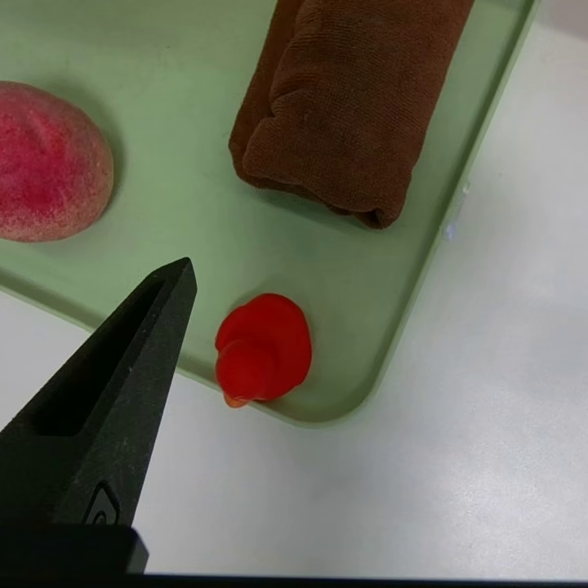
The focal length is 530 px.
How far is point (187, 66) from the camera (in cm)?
27.6
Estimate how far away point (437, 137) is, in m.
0.261
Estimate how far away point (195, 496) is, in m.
0.270
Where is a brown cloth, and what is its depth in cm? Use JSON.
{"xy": [348, 78], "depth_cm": 20.5}
